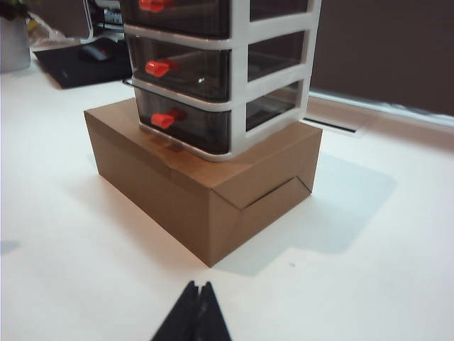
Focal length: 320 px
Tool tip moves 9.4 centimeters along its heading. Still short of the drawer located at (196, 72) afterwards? Yep
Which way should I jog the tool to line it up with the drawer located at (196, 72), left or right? left
